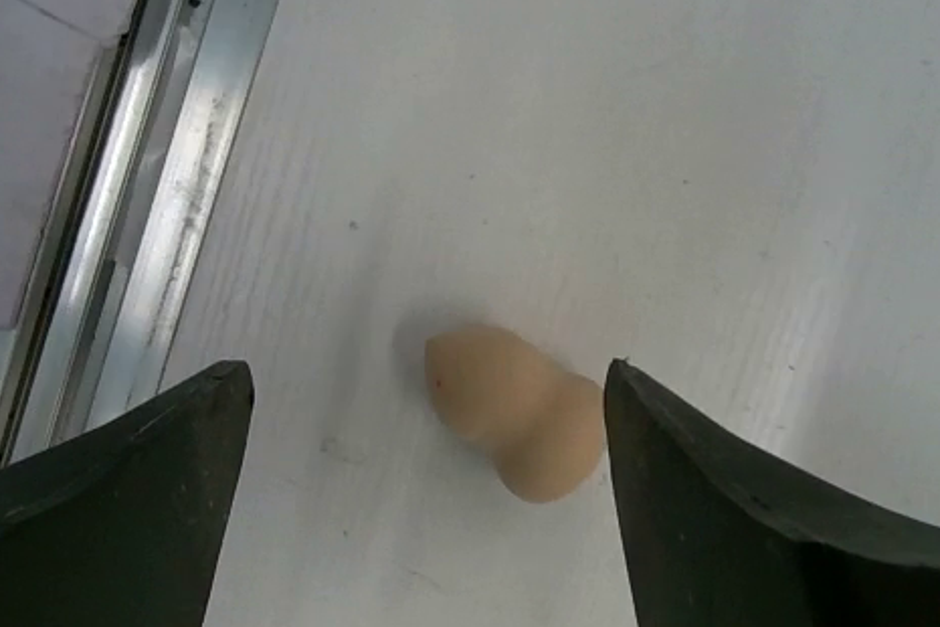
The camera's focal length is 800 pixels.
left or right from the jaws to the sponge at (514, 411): Right
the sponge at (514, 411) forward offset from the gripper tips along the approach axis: 27 millimeters
